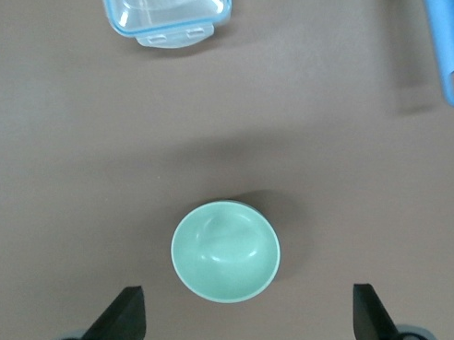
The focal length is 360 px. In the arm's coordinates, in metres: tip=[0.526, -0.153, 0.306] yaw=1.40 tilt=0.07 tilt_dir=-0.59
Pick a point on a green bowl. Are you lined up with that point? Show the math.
Green bowl: at (225, 252)
Going straight down, the gripper lands at: (269, 163)
Gap right in the image ≈ -0.061 m
Gap up in the image ≈ -0.119 m
Image right, in the arm's axes = (cos(yaw), sin(yaw)) = (cos(1.40), sin(1.40)) = (0.170, 0.985)
Image up, in the arm's axes = (-sin(yaw), cos(yaw)) = (-0.985, 0.170)
Move = gap right × image right + gap up × image up = -0.061 × (0.170, 0.985) + (-0.119) × (-0.985, 0.170) = (0.107, -0.080) m
New position = tip + move = (0.526, -0.153) + (0.107, -0.080) = (0.633, -0.233) m
Length of the move = √(0.107² + (-0.080)²) = 0.134 m
Lined up (within 0.02 m)? 0.134 ≥ 0.02, so no
